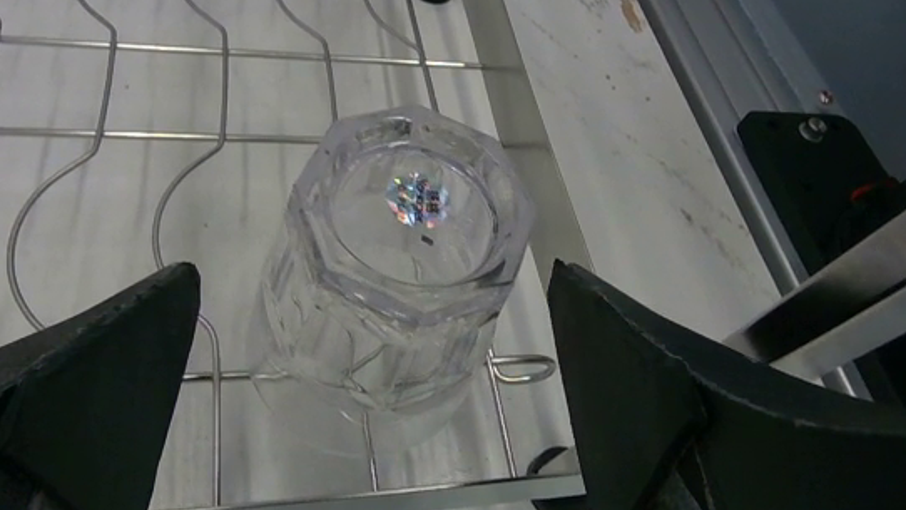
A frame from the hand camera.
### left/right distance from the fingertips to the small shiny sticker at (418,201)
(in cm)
That's 1.1 cm to the right.

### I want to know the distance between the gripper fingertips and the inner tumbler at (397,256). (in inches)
About 1.2 in.

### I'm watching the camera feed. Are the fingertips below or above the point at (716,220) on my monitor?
In the photo, the fingertips are below the point at (716,220).

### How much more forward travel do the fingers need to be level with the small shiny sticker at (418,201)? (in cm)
Roughly 0.5 cm ahead of the tips.

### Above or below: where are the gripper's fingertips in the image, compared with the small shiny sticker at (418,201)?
In the image, the gripper's fingertips are below the small shiny sticker at (418,201).

